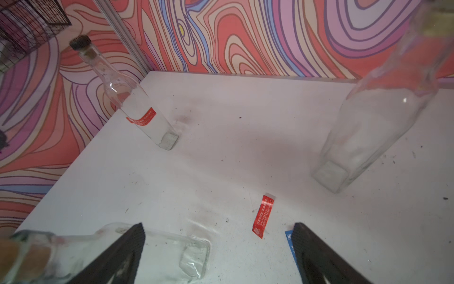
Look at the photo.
fingertip-to-red label at (265, 208) lateral offset (inches; positive means right)	+3.4
fingertip plane to the red label at (265, 208) (inches)	6.2
